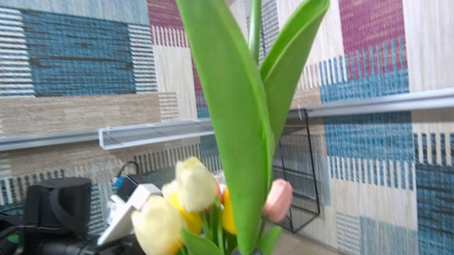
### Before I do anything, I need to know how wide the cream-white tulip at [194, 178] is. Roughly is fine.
29 mm

